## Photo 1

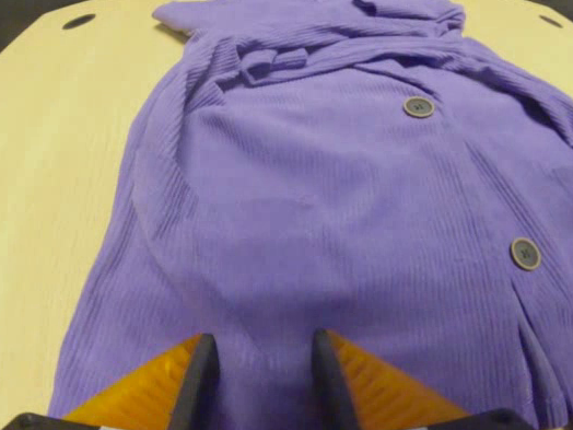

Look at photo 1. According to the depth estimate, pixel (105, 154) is 225mm from the camera.
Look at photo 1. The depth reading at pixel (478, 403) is 123mm.
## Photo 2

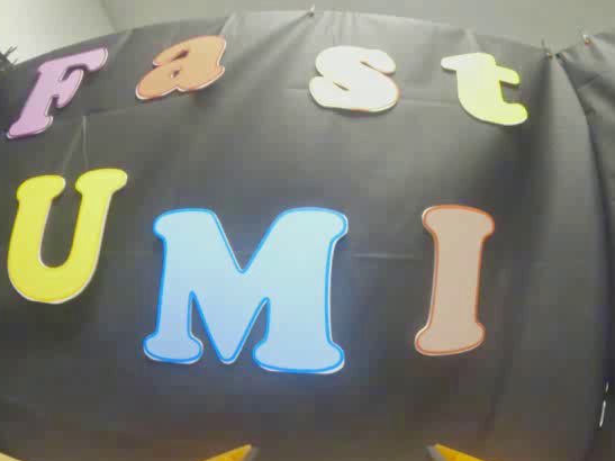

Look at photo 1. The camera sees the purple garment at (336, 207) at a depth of 188mm.
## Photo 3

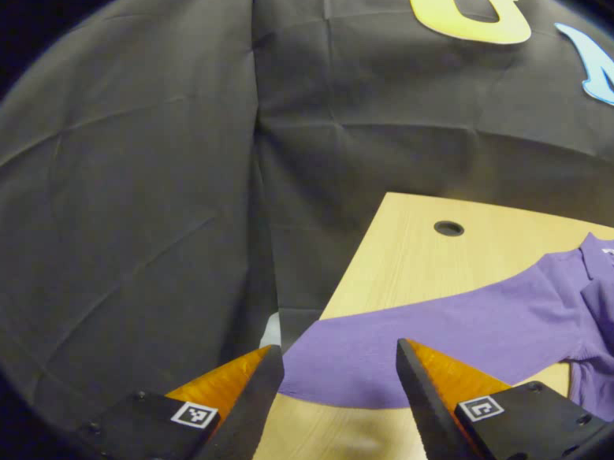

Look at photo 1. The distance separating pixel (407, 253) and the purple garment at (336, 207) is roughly 48mm.
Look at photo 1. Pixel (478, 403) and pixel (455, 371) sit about 24mm from each other.
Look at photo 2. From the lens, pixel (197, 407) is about 558mm away.
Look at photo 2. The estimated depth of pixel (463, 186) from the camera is 702mm.
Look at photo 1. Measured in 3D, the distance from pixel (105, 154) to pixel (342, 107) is 175mm.
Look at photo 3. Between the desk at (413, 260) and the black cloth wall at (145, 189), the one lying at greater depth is the black cloth wall.
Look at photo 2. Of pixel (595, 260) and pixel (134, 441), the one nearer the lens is pixel (134, 441).
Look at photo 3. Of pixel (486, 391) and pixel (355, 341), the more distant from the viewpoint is pixel (355, 341).
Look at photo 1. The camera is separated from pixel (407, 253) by 170mm.
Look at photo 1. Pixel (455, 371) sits 135mm from the camera.
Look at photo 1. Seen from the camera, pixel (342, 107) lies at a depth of 232mm.
